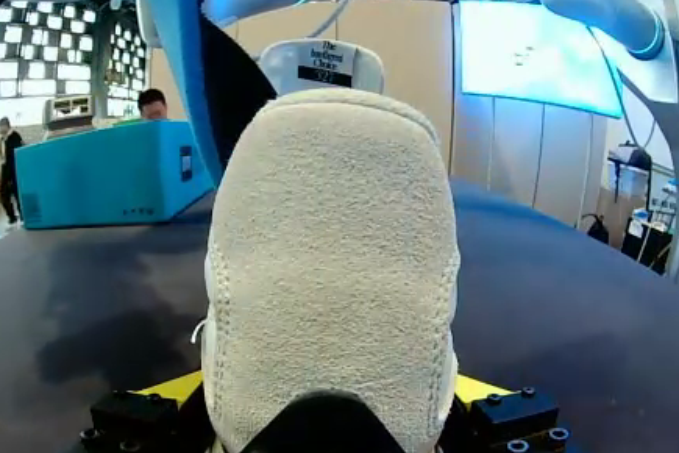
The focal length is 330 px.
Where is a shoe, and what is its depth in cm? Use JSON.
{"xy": [331, 263], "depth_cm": 7.7}
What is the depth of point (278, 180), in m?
0.078
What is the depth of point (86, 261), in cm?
28.4
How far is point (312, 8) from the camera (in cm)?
192.2
